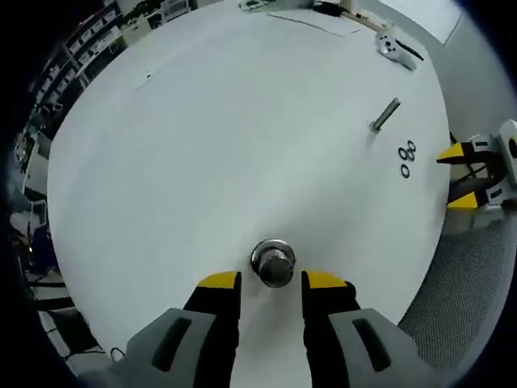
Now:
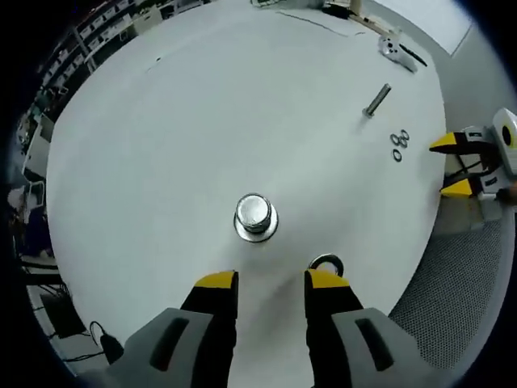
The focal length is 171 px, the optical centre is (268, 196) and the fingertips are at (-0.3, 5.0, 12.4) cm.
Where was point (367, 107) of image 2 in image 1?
[374, 122]
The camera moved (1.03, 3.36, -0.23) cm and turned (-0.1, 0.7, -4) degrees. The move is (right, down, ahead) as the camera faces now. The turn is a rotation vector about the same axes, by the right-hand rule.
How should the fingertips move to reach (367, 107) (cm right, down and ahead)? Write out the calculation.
Same point in image 1: (374, 122)
Lens distortion: too large to triangulate
Depth by eye ≈ 18.3 cm
Right of the camera ≈ 13.6 cm
Down from the camera ≈ -12.2 cm
From the fingertips = (right, down, depth) - fingertips = (13.6, -12.2, 18.3) - (-0.3, 5.0, 12.4) = (13.9, -17.2, 5.9) cm
Between the fingers? no
